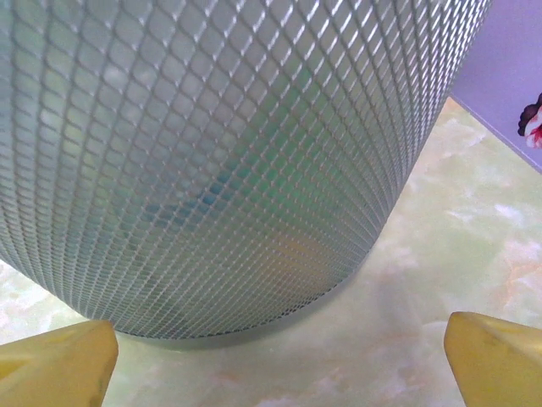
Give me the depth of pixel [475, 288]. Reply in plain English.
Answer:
Estimated at 0.17 m.
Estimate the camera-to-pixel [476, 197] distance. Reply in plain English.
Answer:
Looks like 0.21 m.
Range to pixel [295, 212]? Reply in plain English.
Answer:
Roughly 0.09 m.
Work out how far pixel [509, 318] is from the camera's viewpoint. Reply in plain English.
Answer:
Roughly 0.16 m.
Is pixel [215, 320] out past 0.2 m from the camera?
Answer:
nope
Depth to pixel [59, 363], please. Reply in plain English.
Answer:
It's 0.07 m away.
